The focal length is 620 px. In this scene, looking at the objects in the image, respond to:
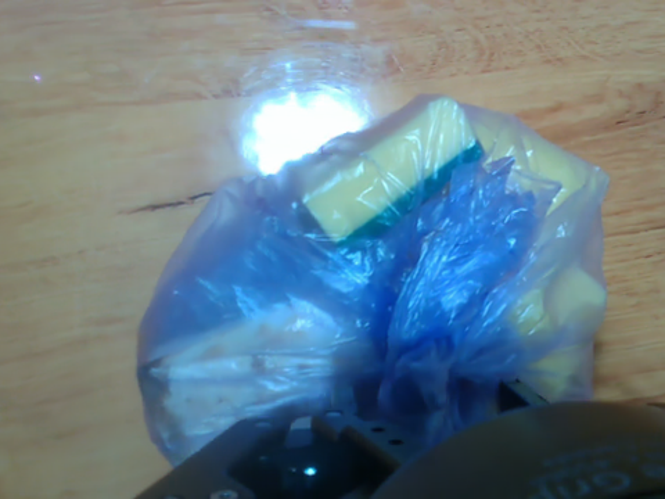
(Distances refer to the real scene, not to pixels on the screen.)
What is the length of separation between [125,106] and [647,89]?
29.1 centimetres

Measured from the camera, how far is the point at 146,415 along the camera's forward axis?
0.887ft

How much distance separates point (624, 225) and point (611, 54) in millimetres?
95

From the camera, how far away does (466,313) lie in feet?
0.777

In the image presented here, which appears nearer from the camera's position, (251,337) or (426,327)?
(426,327)

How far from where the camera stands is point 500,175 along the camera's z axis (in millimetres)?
242

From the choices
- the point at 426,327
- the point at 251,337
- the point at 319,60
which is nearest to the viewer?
the point at 426,327

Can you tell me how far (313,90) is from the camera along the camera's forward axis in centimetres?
35.0

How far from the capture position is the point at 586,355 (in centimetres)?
29.1

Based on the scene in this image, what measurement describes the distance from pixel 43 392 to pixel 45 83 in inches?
6.82

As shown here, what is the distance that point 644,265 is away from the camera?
0.354 metres

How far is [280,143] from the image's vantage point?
351 millimetres

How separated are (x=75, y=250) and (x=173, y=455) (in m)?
0.144

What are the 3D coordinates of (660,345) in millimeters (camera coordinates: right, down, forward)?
(183, 54, 354)

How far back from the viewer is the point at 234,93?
0.350 meters

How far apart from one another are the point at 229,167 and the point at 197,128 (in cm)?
2.8

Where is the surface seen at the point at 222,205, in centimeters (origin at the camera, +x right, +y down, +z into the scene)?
(-4.8, -1.9, 27.5)

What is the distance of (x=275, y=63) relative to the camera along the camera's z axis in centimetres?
35.0

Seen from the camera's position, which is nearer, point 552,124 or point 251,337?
point 251,337

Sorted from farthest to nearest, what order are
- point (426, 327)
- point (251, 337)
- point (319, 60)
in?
point (319, 60) > point (251, 337) > point (426, 327)

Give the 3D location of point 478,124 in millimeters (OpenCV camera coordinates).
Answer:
(65, -55, 279)

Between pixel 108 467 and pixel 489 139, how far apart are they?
0.271 meters

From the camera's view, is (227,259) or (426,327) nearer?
(426,327)
